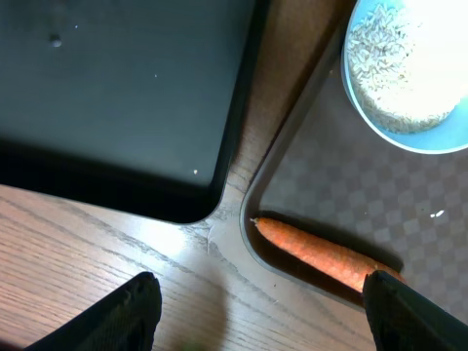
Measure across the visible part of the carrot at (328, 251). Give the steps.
Physical size ≈ 2.3 cm
Edges: (320, 270), (333, 242)
Apparent size = √((333 − 320)² + (270 − 242)²) = 31 px
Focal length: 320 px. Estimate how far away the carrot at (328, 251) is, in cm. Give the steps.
Depth = focal length × physical size ÷ apparent size = 320 × 2.3 ÷ 31 = 23.7 cm
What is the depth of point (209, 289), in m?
0.26
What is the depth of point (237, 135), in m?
0.23
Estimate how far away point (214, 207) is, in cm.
20.7
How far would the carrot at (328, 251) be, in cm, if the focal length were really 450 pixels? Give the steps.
Depth = focal length × physical size ÷ apparent size = 450 × 2.3 ÷ 31 = 33.4 cm
